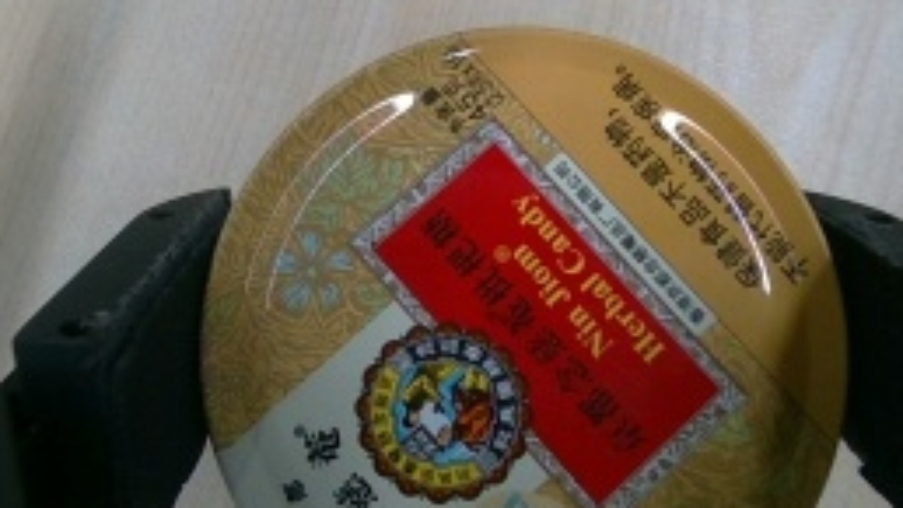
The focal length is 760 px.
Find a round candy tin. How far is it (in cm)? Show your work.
Location: (526, 366)
Opposite edges: (208, 318), (841, 318)
Size in the image = 841 - 208 = 633 px
Physical size: about 6.7 cm
Depth = focal length * physical size / size in the image = 760 * 6.7 / 633 = 8.0 cm
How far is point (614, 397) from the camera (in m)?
0.077
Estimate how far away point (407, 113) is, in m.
0.079
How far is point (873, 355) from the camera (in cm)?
8.1
